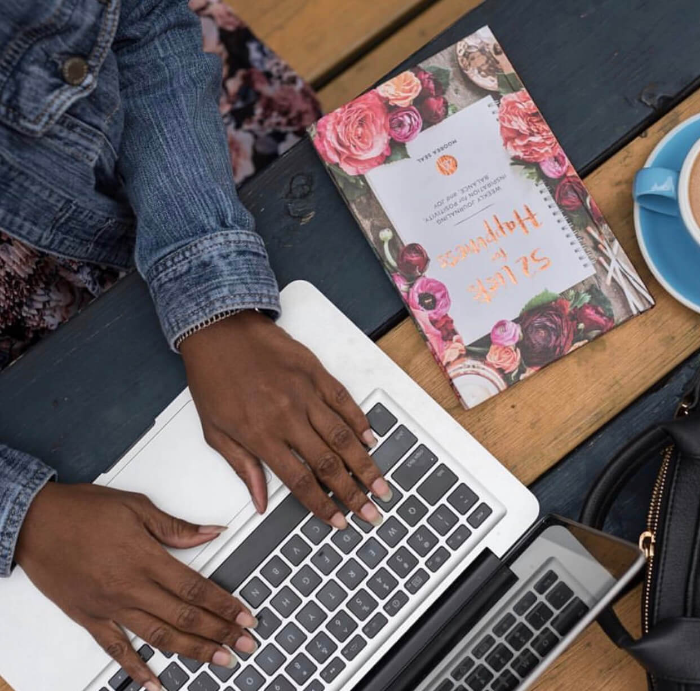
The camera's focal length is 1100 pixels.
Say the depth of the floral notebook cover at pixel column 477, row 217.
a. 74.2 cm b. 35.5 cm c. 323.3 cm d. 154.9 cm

a

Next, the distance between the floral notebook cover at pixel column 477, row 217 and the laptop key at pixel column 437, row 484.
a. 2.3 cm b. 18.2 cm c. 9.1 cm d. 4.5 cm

b

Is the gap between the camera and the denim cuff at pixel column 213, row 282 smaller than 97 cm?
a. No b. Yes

b

